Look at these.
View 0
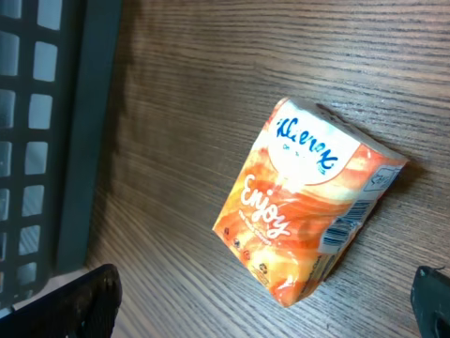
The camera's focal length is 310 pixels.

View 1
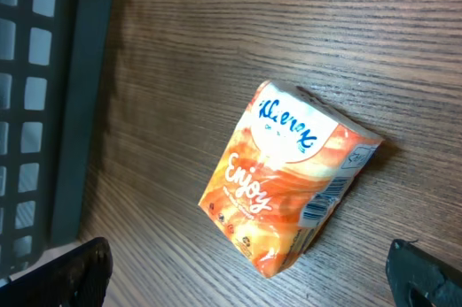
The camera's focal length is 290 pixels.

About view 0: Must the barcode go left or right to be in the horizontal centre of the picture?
left

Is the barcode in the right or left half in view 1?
right

